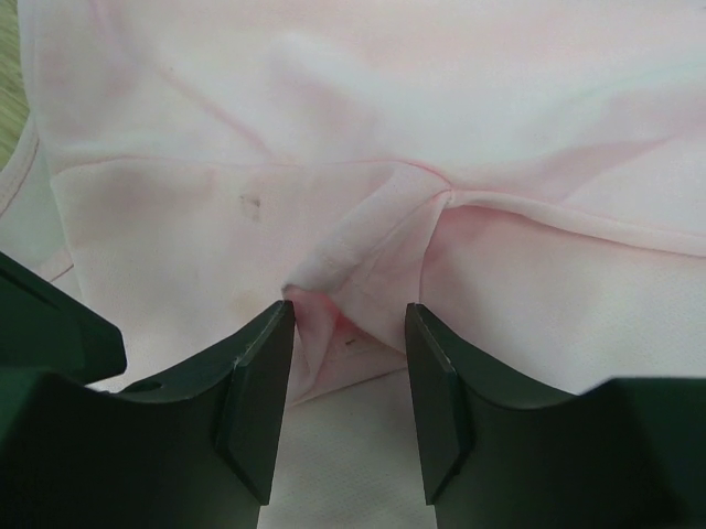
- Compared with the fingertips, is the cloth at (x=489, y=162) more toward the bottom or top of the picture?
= top
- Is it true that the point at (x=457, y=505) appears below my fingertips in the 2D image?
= yes
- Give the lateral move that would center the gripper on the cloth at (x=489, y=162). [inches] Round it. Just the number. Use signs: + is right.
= 2
